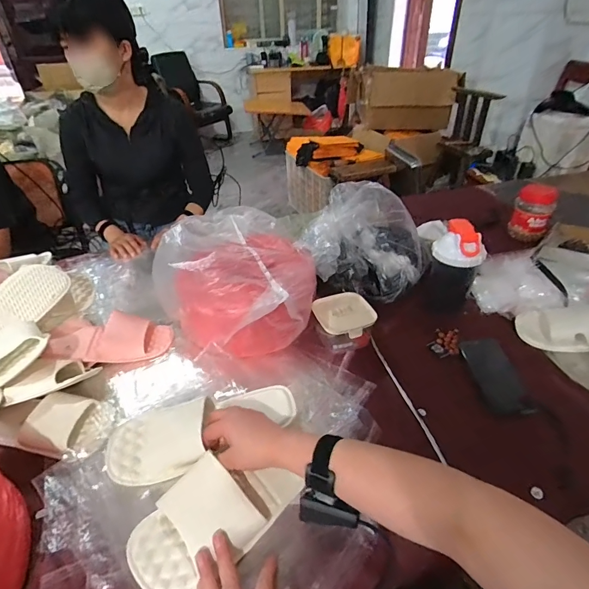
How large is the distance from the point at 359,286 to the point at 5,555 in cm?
71.2

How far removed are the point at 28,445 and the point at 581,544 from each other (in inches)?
27.25

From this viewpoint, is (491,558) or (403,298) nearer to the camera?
(491,558)

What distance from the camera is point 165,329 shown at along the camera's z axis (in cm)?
79.1

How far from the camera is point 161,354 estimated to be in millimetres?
732

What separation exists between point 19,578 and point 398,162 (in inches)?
104.48

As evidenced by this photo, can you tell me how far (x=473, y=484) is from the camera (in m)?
0.354

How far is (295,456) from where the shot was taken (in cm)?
45.3

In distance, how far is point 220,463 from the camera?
0.488m

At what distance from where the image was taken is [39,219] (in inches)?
61.67

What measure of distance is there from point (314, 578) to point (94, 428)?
39.2 cm

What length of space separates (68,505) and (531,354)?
829 mm

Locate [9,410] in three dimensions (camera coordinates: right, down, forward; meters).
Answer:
(-0.495, 0.202, 0.650)

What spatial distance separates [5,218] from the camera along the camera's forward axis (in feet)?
4.358

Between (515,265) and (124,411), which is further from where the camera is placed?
(515,265)

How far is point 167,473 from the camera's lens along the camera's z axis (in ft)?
1.715

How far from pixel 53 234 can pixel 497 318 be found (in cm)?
171.3

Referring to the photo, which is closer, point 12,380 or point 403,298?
point 12,380

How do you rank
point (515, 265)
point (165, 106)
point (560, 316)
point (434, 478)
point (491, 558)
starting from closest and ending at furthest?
point (491, 558) → point (434, 478) → point (560, 316) → point (515, 265) → point (165, 106)

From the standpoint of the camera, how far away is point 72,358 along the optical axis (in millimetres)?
690

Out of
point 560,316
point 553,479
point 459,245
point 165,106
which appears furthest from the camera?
point 165,106

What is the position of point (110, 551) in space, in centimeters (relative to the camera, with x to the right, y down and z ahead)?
(-23.0, 32.1, 46.9)

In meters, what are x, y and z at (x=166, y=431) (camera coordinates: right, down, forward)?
(-0.193, 0.206, 0.563)
